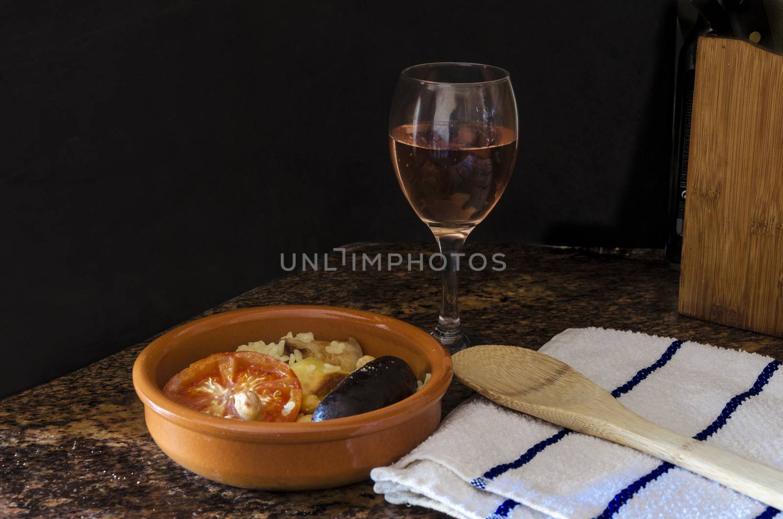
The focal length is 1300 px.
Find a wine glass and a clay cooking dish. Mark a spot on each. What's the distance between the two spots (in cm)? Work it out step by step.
Wine glass: at (452, 159), depth: about 78.5 cm
Clay cooking dish: at (290, 440), depth: about 66.2 cm
Difference in the image plane: about 17.6 cm
Depth difference = 78.5 - 66.2 = 12.3 cm
Distance = sqrt(difference in the image plane^2 + depth difference^2) = sqrt(17.6^2 + 12.3^2) = 21.5 cm
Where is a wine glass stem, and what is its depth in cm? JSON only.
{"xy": [449, 289], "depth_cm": 85.9}
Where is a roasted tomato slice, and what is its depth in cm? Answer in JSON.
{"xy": [238, 387], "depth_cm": 72.6}
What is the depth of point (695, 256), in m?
0.91
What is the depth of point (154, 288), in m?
0.97
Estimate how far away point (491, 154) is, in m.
0.79
